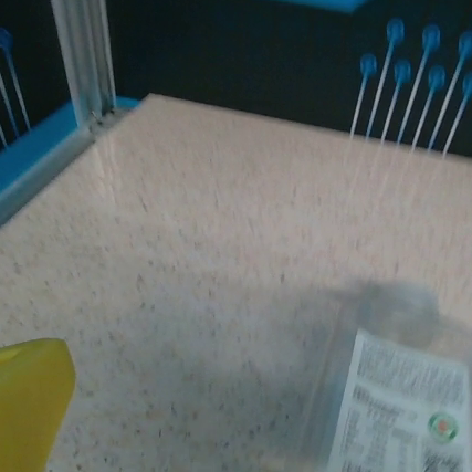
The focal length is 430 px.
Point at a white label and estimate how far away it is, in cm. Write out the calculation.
Position in the image: (405, 410)
Edges: (342, 401), (469, 401)
Apparent span = 469 - 342 = 127 px
Actual span ≈ 6.3 cm
Distance = focal length * actual span / apparent span = 430 * 6.3 / 127 = 21.3 cm
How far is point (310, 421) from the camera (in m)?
0.241
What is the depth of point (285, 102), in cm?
50.4
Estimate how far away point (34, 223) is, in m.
0.335
